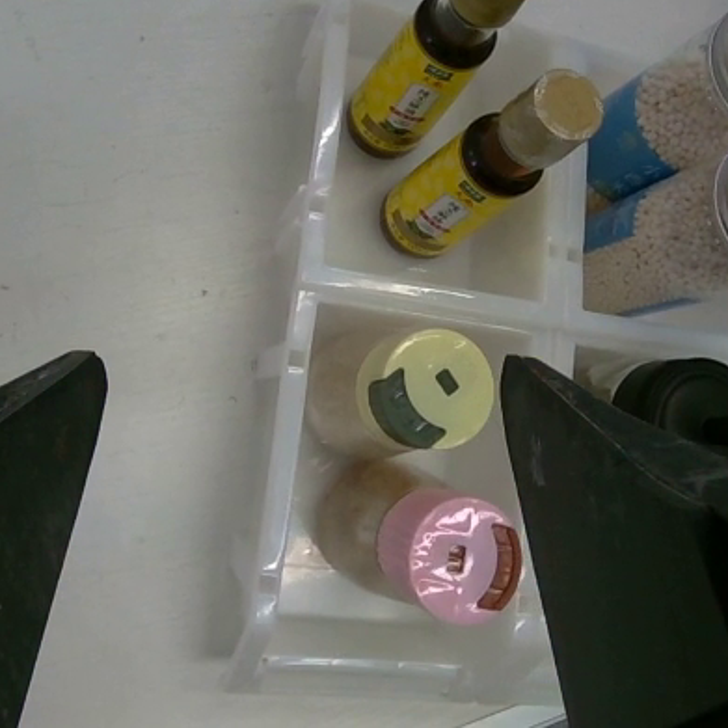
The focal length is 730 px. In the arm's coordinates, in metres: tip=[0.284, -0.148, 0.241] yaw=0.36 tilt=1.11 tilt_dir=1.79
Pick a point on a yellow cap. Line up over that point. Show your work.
Yellow cap: at (423, 388)
Where the gripper would land: (190, 411)
Gap right in the picture ≈ 0.077 m
Gap up in the picture ≈ 0.005 m
Picture right, in the arm's axes = (cos(yaw), sin(yaw)) = (cos(0.36), sin(0.36)) = (0.936, 0.352)
Picture up, in the arm's axes = (-sin(yaw), cos(yaw)) = (-0.352, 0.936)
Move = gap right · picture right + gap up · picture up = 0.077 · (0.936, 0.352) + 0.005 · (-0.352, 0.936) = (0.070, 0.032) m
New position = tip + move = (0.284, -0.148) + (0.070, 0.032) = (0.354, -0.116) m
Distance to move = √(0.070² + 0.032²) = 0.077 m
Lined up already (within 0.02 m)? 0.077 ≥ 0.02, so no
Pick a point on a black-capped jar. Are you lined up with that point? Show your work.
Black-capped jar: at (693, 403)
Where the gripper would land: (190, 411)
Gap right in the picture ≈ 0.196 m
Gap up in the picture ≈ 0.001 m
Picture right, in the arm's axes = (cos(yaw), sin(yaw)) = (cos(0.36), sin(0.36)) = (0.936, 0.352)
Picture up, in the arm's axes = (-sin(yaw), cos(yaw)) = (-0.352, 0.936)
Move = gap right · picture right + gap up · picture up = 0.196 · (0.936, 0.352) + 0.001 · (-0.352, 0.936) = (0.183, 0.070) m
New position = tip + move = (0.284, -0.148) + (0.183, 0.070) = (0.467, -0.078) m
Distance to move = √(0.183² + 0.070²) = 0.196 m
Lined up (within 0.02 m)? 0.196 ≥ 0.02, so no
